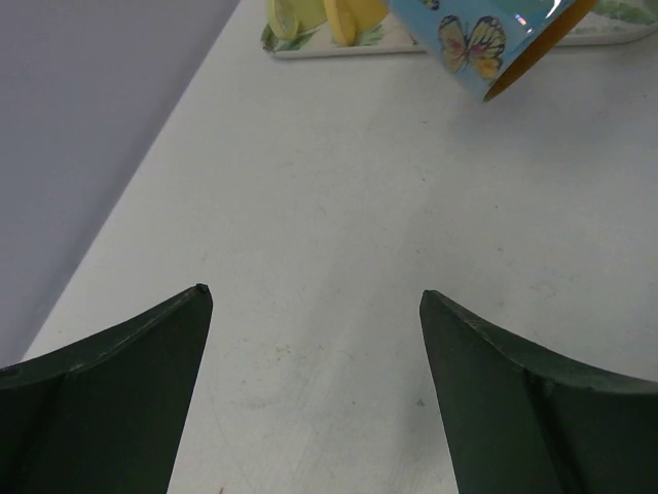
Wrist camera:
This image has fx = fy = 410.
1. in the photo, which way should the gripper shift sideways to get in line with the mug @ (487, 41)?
right
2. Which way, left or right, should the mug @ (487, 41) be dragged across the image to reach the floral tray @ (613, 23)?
right
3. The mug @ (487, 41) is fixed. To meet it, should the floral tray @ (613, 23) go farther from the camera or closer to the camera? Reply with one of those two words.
closer
